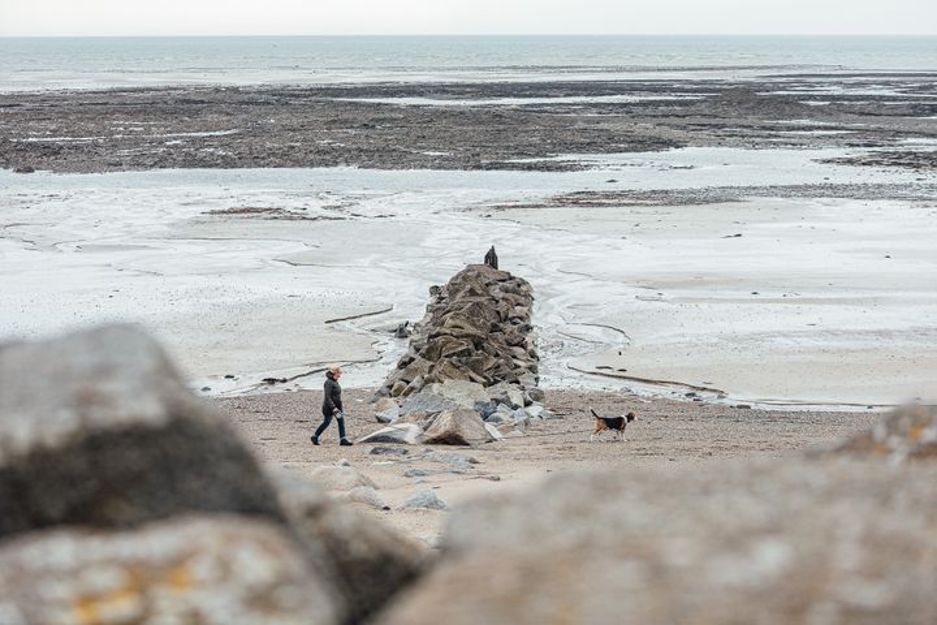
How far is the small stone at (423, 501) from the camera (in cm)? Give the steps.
Edges: (401, 504), (446, 506)
True size ≈ 35.0 cm
Apparent size = √((446 - 401)² + (506 - 504)²) = 45 px
Focal length ≈ 2380 px
Depth = focal length · true size / apparent size = 2380 · 35.0 / 45 = 1851.1 cm
